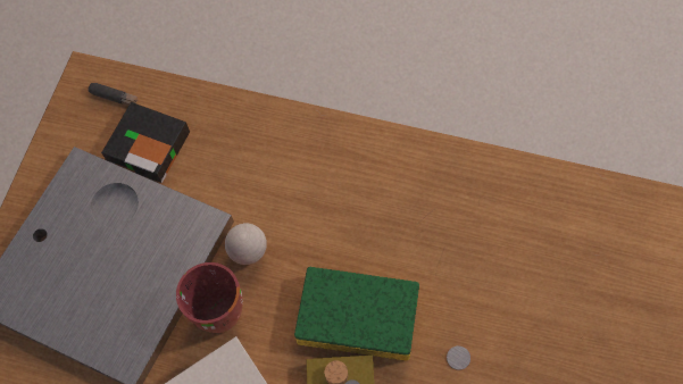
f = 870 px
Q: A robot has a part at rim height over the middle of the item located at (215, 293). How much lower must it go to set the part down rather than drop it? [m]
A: 0.068
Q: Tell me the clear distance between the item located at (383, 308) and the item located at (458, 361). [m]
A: 0.036
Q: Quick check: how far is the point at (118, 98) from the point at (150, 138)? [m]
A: 0.074
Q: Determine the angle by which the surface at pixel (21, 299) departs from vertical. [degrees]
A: 90
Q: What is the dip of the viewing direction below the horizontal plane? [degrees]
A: 66
